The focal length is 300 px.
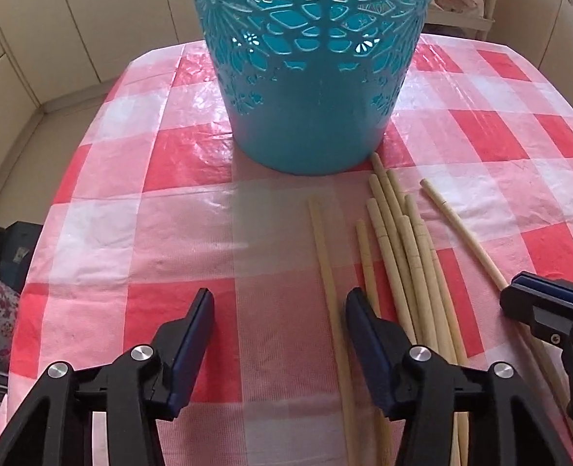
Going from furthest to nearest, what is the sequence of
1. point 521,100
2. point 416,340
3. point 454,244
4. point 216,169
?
point 521,100
point 216,169
point 454,244
point 416,340

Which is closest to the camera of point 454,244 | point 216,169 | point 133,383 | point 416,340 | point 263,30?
point 133,383

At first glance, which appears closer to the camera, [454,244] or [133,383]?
[133,383]

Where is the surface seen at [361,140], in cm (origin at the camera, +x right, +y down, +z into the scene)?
(4.0, -4.8, 15.0)

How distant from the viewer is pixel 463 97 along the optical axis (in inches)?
8.03

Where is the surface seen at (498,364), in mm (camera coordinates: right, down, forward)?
(62, 39, 66)

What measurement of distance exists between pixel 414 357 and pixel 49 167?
1.155 meters

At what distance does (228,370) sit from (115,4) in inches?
43.29

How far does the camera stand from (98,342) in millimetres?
117

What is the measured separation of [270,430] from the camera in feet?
0.331

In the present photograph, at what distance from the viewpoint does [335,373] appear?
11.3cm

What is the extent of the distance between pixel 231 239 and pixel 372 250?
6.9 centimetres

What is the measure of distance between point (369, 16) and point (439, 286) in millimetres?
118

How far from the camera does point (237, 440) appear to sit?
0.098 m

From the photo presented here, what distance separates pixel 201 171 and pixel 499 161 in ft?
0.658

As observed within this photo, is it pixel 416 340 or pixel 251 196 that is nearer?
pixel 416 340

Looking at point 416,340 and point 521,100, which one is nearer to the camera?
point 416,340

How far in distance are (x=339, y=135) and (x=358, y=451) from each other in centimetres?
14.3

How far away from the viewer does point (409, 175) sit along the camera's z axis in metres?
0.164

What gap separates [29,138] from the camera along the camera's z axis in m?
0.883

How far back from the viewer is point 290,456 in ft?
0.311

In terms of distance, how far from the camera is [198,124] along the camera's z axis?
0.191 m

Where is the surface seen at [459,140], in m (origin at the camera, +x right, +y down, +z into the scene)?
(0.122, -0.063, 0.179)
